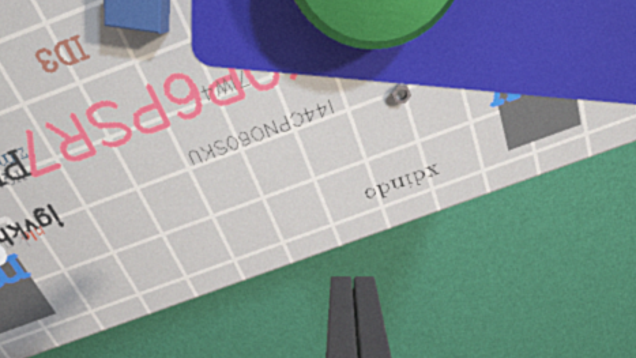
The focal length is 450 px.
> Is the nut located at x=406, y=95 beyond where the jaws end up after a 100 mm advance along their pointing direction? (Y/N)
Y
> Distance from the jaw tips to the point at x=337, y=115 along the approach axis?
142 mm
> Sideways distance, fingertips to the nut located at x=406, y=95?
right: 39 mm
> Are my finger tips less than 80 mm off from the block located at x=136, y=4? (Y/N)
N
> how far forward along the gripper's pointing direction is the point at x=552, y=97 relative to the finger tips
152 mm
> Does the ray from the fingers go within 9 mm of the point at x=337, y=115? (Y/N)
N
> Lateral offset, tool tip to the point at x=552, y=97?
right: 126 mm
